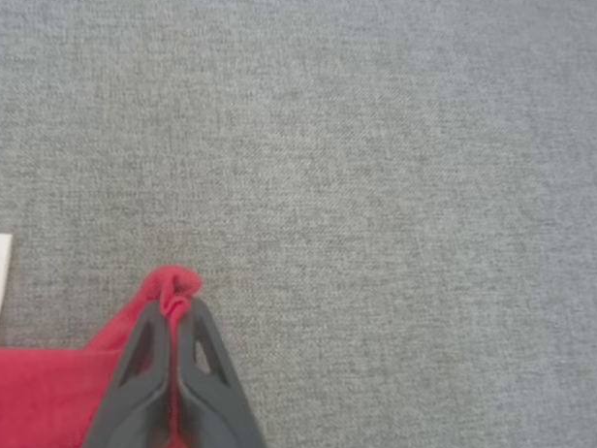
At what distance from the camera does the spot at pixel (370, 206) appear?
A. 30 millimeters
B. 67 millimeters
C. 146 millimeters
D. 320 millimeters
C. 146 millimeters
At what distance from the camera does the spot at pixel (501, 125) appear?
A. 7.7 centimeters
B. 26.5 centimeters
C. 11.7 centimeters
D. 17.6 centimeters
D. 17.6 centimeters
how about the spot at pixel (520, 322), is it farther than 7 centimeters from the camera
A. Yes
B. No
A. Yes
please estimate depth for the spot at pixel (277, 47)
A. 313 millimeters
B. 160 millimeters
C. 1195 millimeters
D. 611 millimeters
B. 160 millimeters
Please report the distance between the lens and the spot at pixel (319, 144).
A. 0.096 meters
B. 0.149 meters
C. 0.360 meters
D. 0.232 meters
B. 0.149 meters
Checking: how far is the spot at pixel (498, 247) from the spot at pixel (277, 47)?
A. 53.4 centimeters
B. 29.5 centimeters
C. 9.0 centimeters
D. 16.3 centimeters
C. 9.0 centimeters
